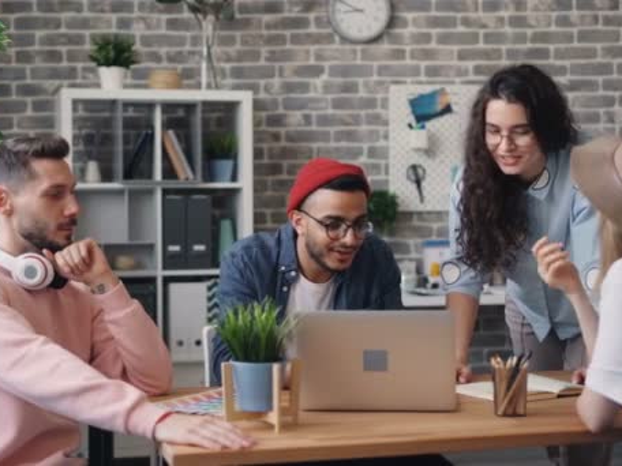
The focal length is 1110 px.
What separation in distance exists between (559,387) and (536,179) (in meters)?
0.77

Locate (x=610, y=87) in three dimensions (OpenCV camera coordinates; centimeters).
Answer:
(156, -76, 586)

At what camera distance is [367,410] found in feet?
7.86

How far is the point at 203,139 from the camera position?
17.6 feet

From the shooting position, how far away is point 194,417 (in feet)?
6.93

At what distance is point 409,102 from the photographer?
5.69 m

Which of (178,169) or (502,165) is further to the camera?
(178,169)

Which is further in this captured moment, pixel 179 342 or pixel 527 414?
pixel 179 342

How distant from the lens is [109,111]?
532 cm

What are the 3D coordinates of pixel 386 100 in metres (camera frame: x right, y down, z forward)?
(0.39, -0.68, 5.69)

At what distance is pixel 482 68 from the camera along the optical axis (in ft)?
18.9

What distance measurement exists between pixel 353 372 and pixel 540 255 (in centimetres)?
49

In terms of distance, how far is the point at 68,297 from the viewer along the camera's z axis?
265 cm

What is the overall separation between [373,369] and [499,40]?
3704 mm

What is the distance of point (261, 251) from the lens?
3.04 metres

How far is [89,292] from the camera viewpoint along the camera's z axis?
272 cm

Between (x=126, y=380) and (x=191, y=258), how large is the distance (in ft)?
8.25

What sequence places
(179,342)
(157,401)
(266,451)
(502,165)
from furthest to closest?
(179,342)
(502,165)
(157,401)
(266,451)

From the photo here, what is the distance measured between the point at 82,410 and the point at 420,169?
12.5 feet

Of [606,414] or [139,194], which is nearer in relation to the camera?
[606,414]

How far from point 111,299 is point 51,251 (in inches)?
7.3

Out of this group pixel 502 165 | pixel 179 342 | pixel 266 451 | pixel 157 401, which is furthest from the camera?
pixel 179 342

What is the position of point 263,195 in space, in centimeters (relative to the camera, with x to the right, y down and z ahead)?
(-24, -19, 558)
